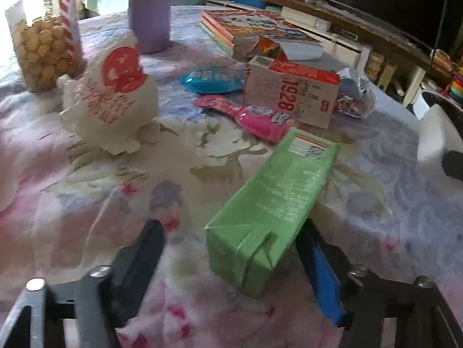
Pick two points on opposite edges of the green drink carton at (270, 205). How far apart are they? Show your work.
Real size: about 3.1 cm
Endpoints: (242, 186), (302, 226)
Apparent size = sqrt((302 - 242)^2 + (226 - 186)^2) = 72 px
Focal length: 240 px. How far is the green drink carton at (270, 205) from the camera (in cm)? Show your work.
Depth = focal length * real size / apparent size = 240 * 3.1 / 72 = 10.3 cm
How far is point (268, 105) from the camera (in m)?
0.211
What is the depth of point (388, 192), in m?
0.165
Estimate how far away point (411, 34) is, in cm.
94.5
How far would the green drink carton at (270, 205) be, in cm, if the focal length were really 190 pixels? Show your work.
Depth = focal length * real size / apparent size = 190 * 3.1 / 72 = 8.2 cm
